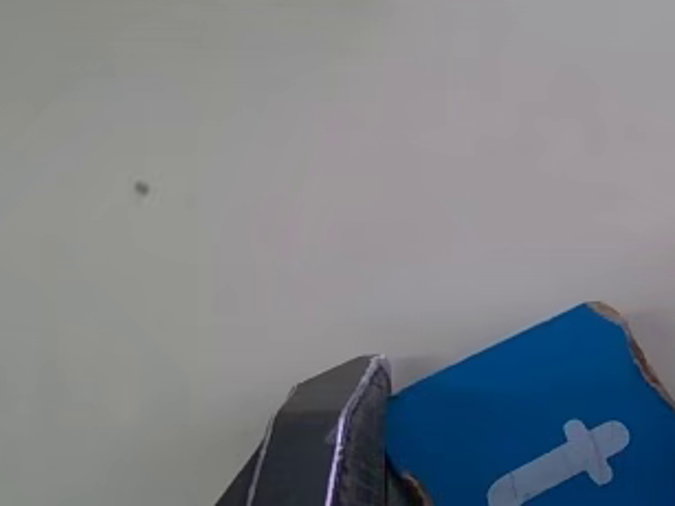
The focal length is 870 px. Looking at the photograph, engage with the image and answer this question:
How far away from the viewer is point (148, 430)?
111mm

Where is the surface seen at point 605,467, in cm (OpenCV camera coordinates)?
(3.0, 2.4, 9.1)

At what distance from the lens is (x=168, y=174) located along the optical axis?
13.2 centimetres

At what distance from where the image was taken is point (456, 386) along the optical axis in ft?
0.33

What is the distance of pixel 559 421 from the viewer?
0.10 m

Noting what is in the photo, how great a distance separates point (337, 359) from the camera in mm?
115

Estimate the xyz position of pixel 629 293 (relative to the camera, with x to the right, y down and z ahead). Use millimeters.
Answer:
(40, 6, 116)

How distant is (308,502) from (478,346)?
0.05m

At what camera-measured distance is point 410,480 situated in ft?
0.31

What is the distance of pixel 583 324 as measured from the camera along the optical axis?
104 mm

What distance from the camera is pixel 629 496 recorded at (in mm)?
89

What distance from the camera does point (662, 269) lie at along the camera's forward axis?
11.6 centimetres

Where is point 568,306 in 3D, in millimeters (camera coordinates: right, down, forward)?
(32, 7, 116)
